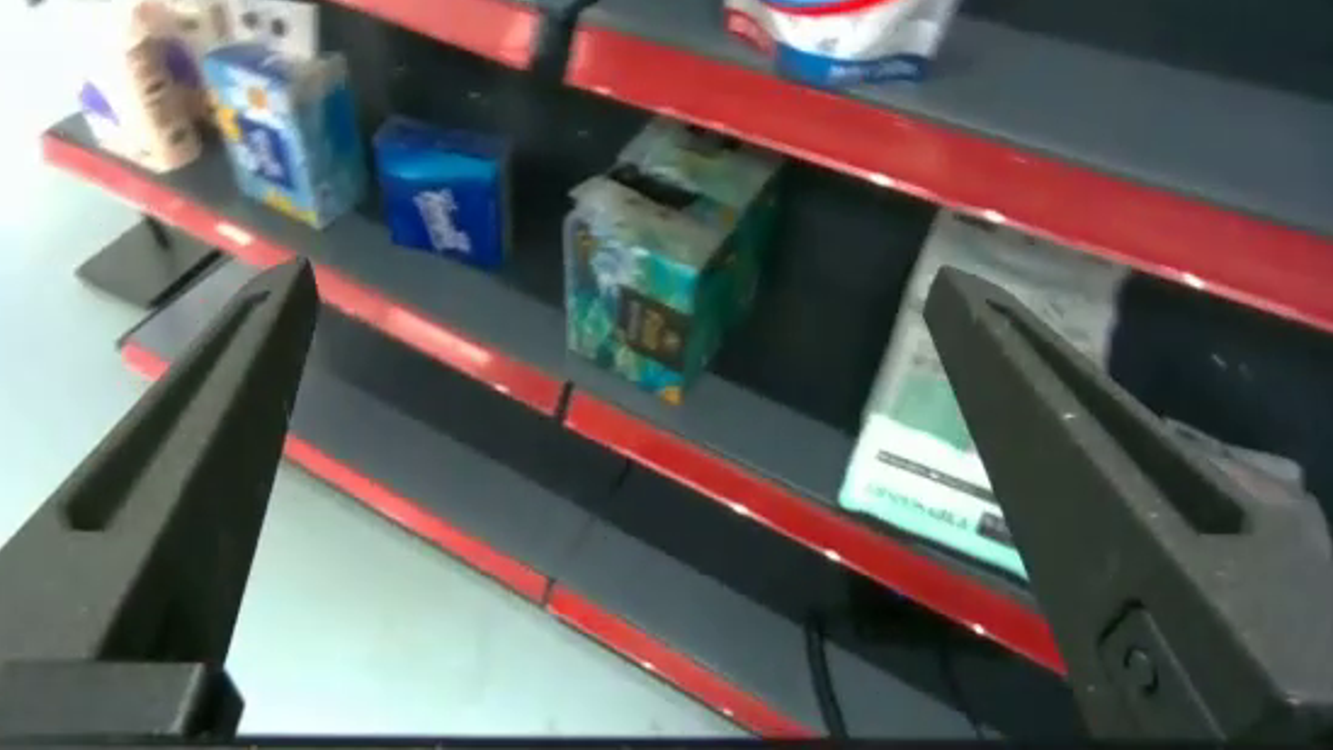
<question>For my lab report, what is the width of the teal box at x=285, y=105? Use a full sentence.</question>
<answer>The width of the teal box at x=285, y=105 is 0.154 meters.</answer>
